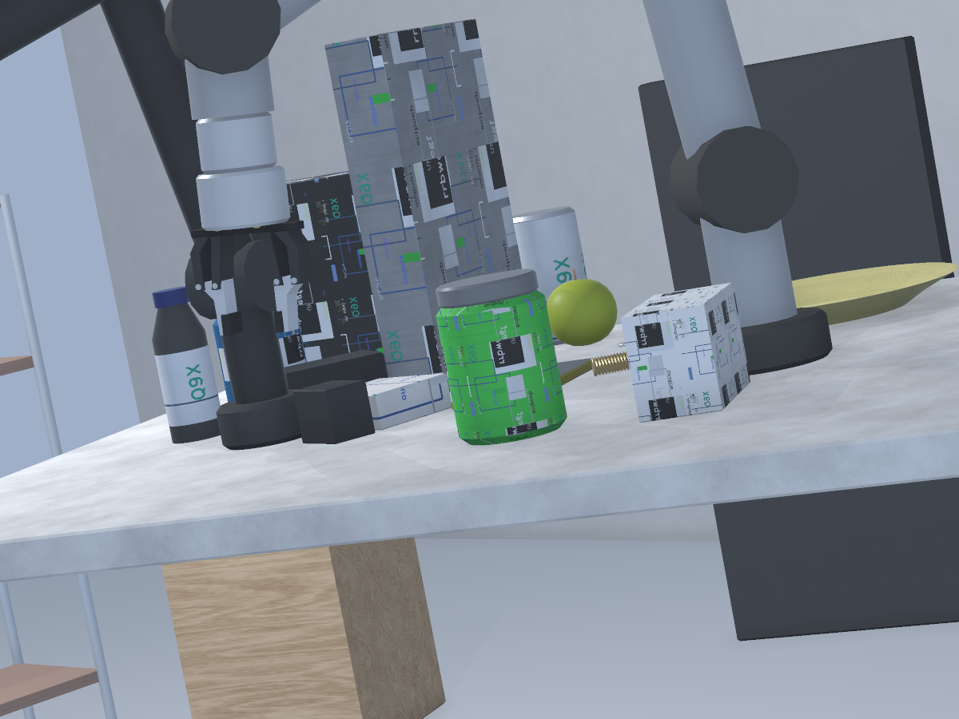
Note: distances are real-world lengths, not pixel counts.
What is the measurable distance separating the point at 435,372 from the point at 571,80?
3.704m

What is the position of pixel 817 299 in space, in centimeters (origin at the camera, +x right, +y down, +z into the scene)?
(30.1, -5.4, 244.2)

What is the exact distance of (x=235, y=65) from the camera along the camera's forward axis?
1990 millimetres

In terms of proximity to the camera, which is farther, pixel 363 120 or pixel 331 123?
pixel 331 123

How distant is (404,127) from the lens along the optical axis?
7.575 ft

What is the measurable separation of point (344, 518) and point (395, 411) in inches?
13.49

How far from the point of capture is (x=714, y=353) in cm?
192.4

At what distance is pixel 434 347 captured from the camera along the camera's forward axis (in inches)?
91.15

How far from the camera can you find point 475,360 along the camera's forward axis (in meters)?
1.955

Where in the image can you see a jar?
(499, 358)

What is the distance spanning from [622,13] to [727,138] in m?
3.795

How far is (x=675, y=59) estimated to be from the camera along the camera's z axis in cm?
207.3

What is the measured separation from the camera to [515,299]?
1.955 meters

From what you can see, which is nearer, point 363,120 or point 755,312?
point 755,312

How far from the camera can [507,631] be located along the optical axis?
541.7 centimetres

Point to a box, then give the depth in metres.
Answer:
(686, 352), 1.921 metres

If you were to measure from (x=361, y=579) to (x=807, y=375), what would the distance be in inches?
106.82

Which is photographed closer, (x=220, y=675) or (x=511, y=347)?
(x=511, y=347)

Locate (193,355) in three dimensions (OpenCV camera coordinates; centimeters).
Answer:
(-24.1, -0.4, 231.2)
